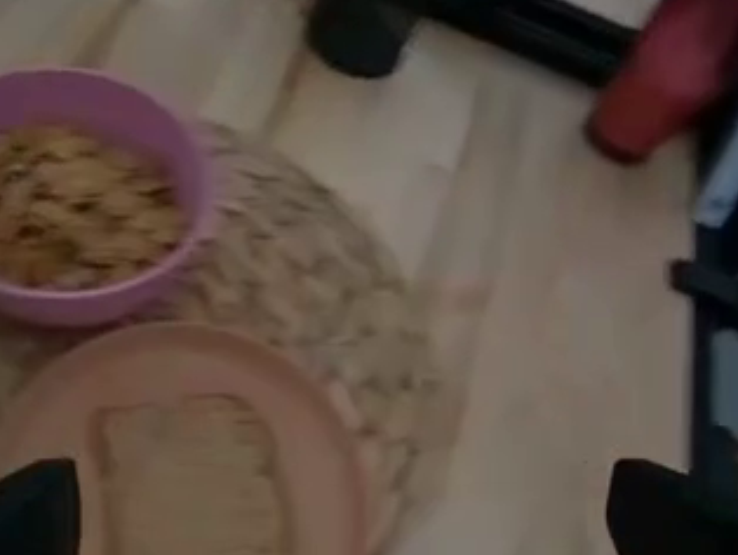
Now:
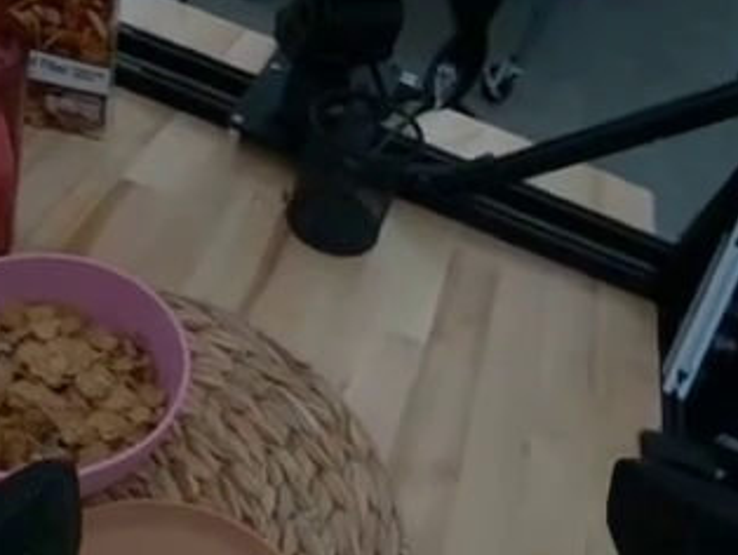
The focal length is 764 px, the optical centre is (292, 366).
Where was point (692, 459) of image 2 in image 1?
[722, 291]
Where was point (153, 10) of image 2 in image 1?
out of view
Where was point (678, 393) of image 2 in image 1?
[712, 224]
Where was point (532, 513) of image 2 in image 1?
[558, 341]
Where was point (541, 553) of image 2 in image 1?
[567, 379]
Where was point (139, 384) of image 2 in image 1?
[161, 205]
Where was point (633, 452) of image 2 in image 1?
[662, 285]
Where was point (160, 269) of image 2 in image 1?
[175, 91]
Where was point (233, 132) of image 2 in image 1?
out of view
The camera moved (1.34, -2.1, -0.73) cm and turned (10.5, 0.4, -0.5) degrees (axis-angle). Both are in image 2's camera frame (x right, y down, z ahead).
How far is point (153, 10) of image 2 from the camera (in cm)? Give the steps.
Match in image 1: out of view, so can't triangulate
Estimated depth ≈ 78.6 cm
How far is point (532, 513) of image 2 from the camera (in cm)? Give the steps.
Match in image 1: (558, 341)
Lens distortion: small
With the camera's turn undone = (558, 341) rotated by (-10.5, -0.4, 0.5) degrees = (555, 484)
Shift in y = 484 - 513 = -29 px
Pixels from centre = 484 - 366 = 118 px
Depth = (focal length * move down - pixels from centre * move ahead) / shift = (764 * (-2.1) - 118 * (-0.73)) / (-29) = (-1604.4 - (-86.14)) / (-29) = -1518.26 / (-29) = 52.4 cm
